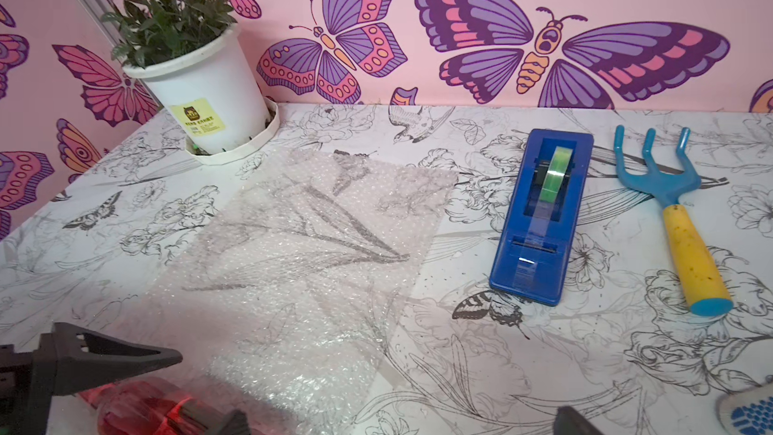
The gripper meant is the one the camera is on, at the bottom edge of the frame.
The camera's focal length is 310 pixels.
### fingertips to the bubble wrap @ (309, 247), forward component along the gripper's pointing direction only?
26.7 cm

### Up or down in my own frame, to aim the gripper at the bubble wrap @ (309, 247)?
Down

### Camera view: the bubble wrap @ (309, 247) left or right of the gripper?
Left

